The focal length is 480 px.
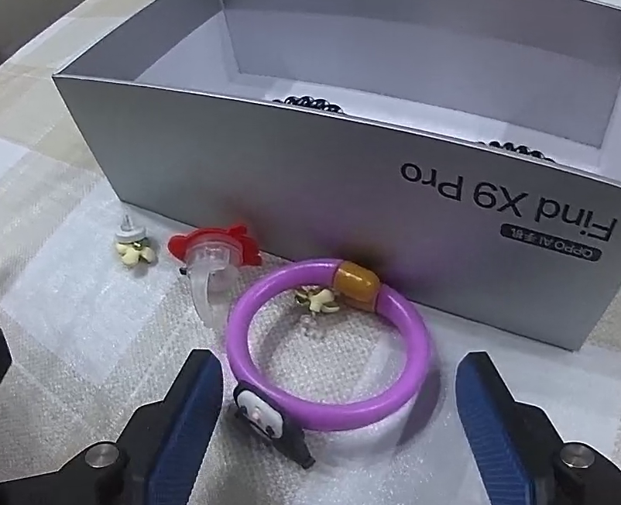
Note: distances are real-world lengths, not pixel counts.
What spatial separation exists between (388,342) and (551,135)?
112mm

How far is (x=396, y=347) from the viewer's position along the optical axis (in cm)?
13.3

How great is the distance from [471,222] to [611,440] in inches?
2.91

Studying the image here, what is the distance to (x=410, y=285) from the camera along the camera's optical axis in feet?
0.436

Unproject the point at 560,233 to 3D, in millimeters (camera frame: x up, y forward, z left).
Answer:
(4, 90, -52)

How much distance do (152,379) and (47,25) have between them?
1.455 ft

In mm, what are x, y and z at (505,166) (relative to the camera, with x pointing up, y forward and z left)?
(16, 85, -37)

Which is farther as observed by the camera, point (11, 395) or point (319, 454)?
point (11, 395)

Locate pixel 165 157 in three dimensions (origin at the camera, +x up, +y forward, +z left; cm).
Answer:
(2.9, 14.3, 4.6)

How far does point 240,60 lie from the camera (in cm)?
22.5

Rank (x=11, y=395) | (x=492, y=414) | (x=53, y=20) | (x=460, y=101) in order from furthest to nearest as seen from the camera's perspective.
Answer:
(x=53, y=20), (x=460, y=101), (x=11, y=395), (x=492, y=414)

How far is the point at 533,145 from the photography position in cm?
17.1

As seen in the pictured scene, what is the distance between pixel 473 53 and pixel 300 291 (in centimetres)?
11.2

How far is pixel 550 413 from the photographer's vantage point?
112mm

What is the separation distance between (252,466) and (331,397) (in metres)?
0.029

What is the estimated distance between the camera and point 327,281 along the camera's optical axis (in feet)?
0.443

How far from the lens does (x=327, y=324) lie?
141 mm

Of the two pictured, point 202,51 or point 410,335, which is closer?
point 410,335

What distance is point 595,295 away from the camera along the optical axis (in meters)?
0.099

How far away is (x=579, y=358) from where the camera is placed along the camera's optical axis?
0.120 metres

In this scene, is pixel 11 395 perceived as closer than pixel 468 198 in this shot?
No

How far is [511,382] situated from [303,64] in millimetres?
163

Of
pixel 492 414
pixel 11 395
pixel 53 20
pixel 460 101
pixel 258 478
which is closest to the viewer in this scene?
pixel 492 414
